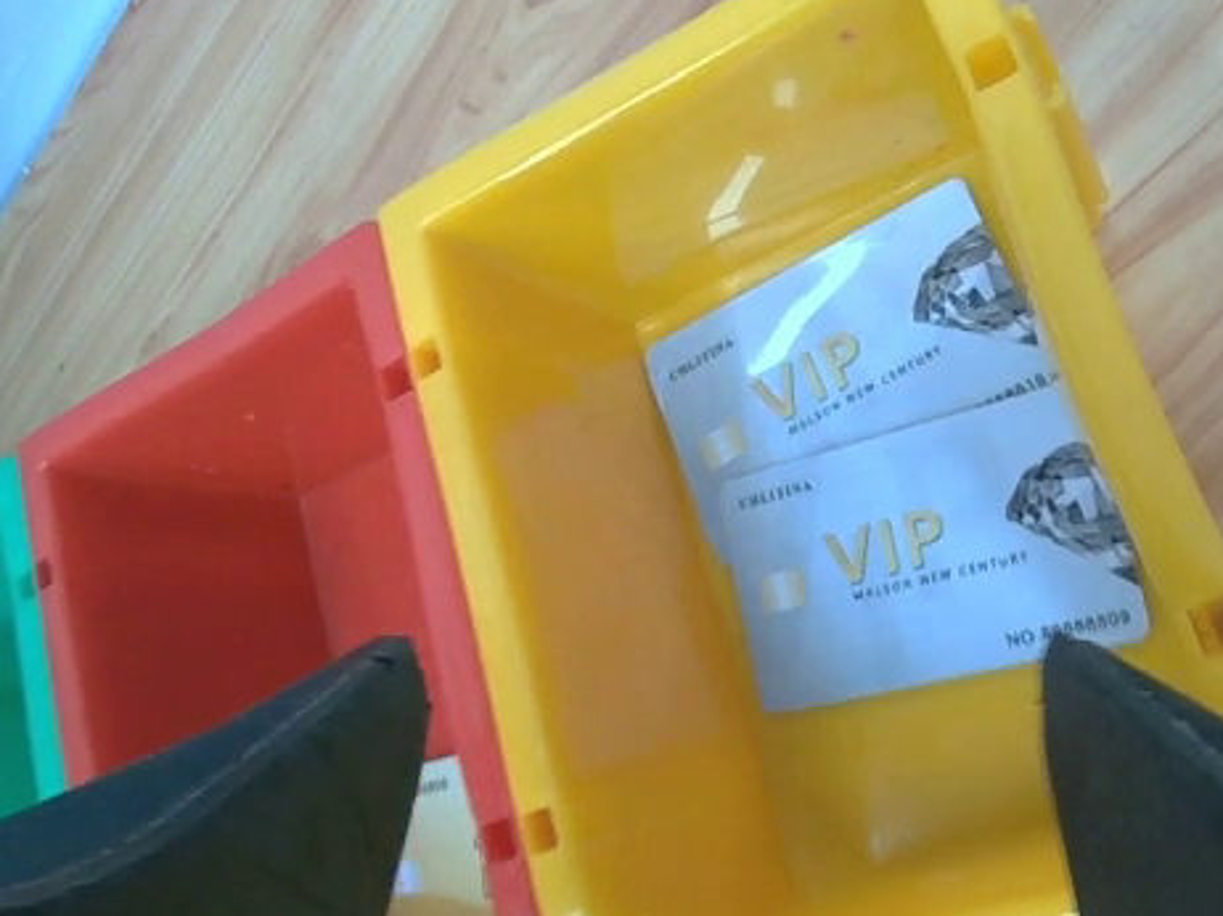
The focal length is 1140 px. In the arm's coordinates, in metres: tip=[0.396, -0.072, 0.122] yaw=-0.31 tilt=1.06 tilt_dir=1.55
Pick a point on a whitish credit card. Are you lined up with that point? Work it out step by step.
Whitish credit card: pixel (925, 544)
Where the gripper would land if lowered vertically: (936, 670)
Gap right in the image ~ -0.002 m
Gap up in the image ~ 0.027 m
Image right, in the arm's axes = (cos(yaw), sin(yaw)) = (cos(-0.31), sin(-0.31)) = (0.952, -0.305)
Image up, in the arm's axes = (-sin(yaw), cos(yaw)) = (0.305, 0.952)
Move = gap right * image right + gap up * image up = -0.002 * (0.952, -0.305) + 0.027 * (0.305, 0.952) = (0.006, 0.026) m
New position = tip + move = (0.396, -0.072) + (0.006, 0.026) = (0.402, -0.046) m
Distance to move = sqrt(0.006**2 + 0.026**2) = 0.027 m
Lined up (within 0.02 m)? 0.027 >= 0.02, so no
